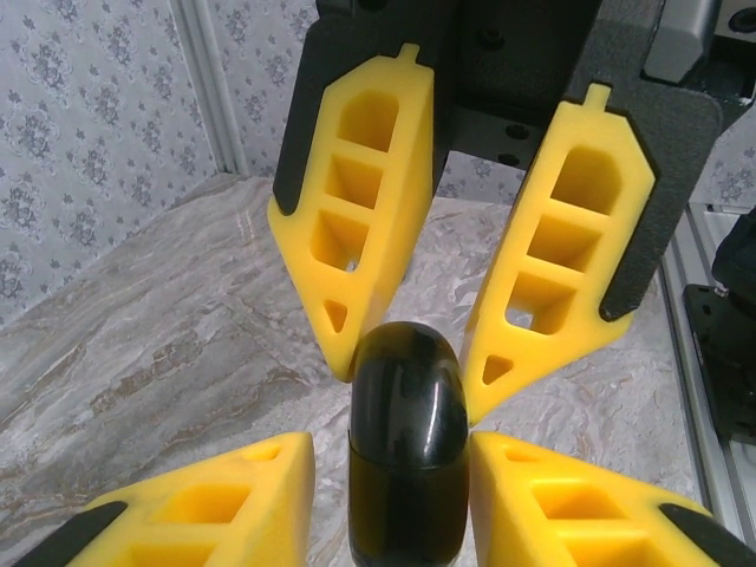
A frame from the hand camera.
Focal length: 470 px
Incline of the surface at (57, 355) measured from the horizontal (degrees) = 0
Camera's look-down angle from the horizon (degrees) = 38
